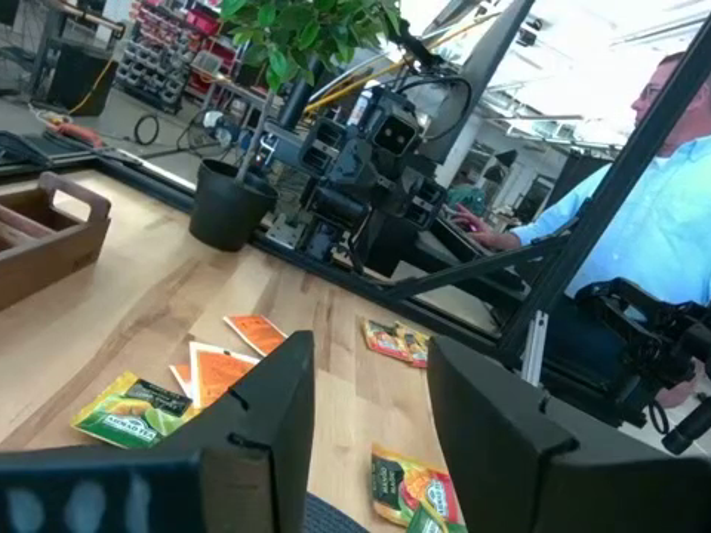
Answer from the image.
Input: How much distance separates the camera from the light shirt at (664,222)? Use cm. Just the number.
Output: 101.0
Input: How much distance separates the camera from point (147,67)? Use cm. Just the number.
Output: 401.0
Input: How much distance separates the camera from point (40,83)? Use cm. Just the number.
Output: 336.5
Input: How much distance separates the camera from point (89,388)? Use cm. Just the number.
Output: 32.7
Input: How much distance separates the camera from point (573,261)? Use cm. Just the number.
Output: 72.6
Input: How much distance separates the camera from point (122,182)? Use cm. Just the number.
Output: 70.7
